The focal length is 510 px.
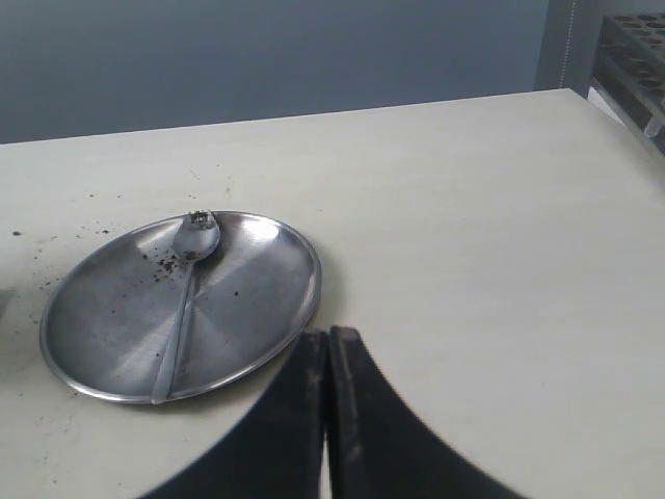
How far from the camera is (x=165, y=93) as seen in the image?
83.1 cm

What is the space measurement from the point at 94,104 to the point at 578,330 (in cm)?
77.4

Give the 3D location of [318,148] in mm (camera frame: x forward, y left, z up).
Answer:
(602, 15, 95)

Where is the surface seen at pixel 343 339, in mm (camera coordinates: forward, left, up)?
(108, -3, -23)

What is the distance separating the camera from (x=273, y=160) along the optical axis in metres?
0.59

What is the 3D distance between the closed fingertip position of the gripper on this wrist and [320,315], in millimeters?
262

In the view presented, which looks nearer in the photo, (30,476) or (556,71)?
(30,476)

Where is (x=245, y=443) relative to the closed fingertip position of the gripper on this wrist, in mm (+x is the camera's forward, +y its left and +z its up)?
(-49, 11, 2)

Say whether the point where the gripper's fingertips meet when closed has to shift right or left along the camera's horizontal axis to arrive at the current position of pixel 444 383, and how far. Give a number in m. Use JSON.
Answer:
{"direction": "right", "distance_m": 0.072}

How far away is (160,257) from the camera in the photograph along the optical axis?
44.2cm

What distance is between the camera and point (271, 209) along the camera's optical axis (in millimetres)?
503

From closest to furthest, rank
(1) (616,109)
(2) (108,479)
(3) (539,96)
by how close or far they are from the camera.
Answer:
(2) (108,479)
(1) (616,109)
(3) (539,96)

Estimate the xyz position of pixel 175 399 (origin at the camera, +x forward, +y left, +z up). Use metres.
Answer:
(0.312, 0.094, -0.103)

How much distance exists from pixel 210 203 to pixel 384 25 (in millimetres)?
462

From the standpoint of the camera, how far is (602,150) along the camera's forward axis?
54.8cm

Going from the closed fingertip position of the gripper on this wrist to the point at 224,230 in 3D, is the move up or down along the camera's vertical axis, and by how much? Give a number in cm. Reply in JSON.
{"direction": "up", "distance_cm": 3.1}

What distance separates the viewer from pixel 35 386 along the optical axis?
348 millimetres

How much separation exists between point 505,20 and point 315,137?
42.6 cm

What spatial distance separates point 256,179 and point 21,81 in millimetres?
494

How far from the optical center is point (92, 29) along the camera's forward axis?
0.77m

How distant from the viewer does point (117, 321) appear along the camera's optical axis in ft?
1.26

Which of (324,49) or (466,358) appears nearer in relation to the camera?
(466,358)

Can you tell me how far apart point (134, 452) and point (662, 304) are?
1.191 feet

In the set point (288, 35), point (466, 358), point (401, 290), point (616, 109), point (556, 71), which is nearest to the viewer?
point (466, 358)

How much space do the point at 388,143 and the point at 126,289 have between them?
1.087 ft

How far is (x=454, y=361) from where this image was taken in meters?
0.34

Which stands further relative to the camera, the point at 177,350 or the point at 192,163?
the point at 192,163
